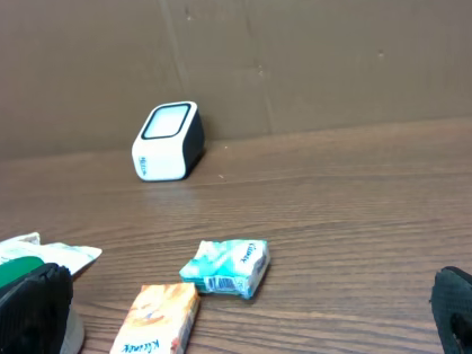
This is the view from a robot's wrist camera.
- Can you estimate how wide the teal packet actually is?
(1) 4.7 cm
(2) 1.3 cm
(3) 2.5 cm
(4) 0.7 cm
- (1)
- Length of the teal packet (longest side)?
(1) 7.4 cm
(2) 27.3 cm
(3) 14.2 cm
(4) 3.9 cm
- (1)
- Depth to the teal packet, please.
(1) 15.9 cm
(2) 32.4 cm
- (2)
